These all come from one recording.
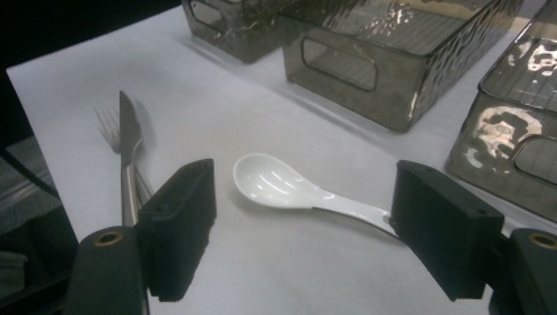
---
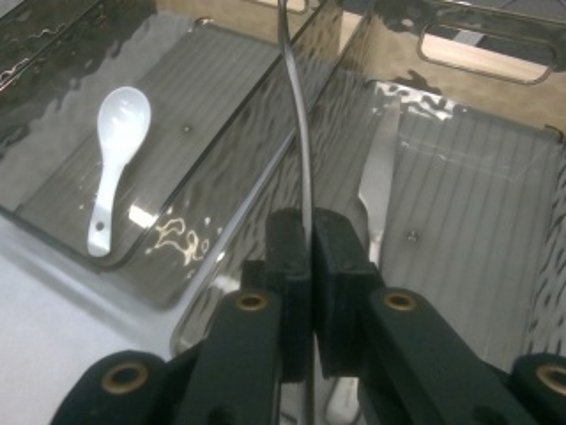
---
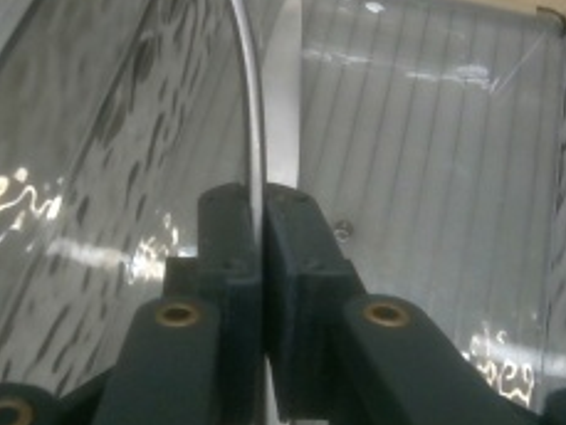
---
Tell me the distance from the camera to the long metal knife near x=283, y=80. ~23.7cm
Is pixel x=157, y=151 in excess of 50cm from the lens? nope
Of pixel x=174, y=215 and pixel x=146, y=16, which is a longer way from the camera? pixel x=174, y=215
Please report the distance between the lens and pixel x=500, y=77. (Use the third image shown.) ~24.4cm
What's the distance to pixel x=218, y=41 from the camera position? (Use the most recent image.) ~24.2cm
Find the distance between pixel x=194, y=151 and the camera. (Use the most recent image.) ~22.3cm
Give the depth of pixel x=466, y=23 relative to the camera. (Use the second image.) ~25.5cm
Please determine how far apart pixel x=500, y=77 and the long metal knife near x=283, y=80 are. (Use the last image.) ~9.3cm
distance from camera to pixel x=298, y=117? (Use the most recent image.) ~23.0cm
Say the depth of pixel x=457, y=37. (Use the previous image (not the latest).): ~26.9cm
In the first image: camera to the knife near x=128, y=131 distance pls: ~27.6cm
